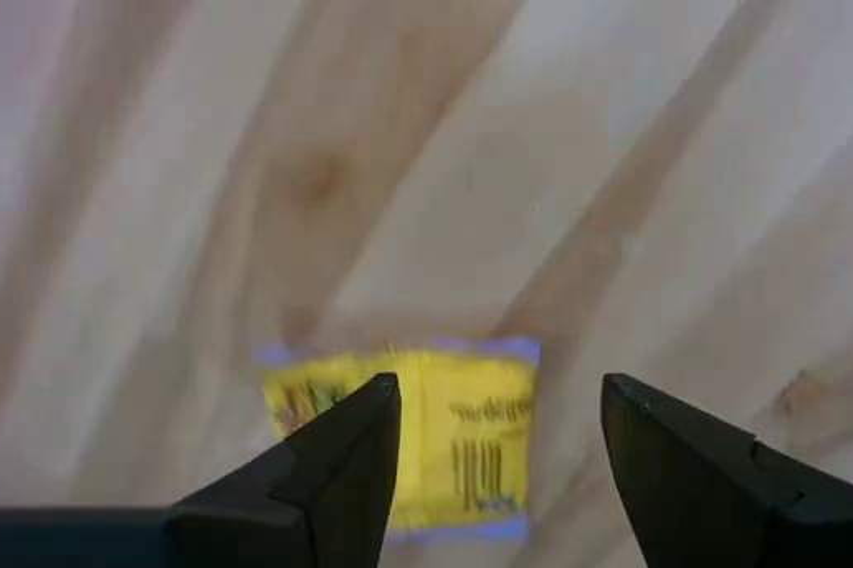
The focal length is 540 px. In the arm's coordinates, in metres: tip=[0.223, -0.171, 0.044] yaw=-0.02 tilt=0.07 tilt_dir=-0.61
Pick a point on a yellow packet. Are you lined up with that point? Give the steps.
Yellow packet: at (467, 388)
Spot straight below the gripper: (477, 296)
Gap right in the picture: about -0.004 m
Gap up in the picture: about -0.023 m
Picture right, in the arm's axes = (cos(yaw), sin(yaw)) = (cos(-0.02), sin(-0.02)) = (1.000, -0.020)
Picture up, in the arm's axes = (-sin(yaw), cos(yaw)) = (0.020, 1.000)
Move = gap right * picture right + gap up * picture up = -0.004 * (1.000, -0.020) + (-0.023) * (0.020, 1.000) = (-0.004, -0.023) m
Target = tip + move = (0.223, -0.171) + (-0.004, -0.023) = (0.219, -0.194) m
Length of the move = sqrt((-0.004)^2 + (-0.023)^2) = 0.023 m
Lined up (within 0.02 m)? 0.023 >= 0.02, so no
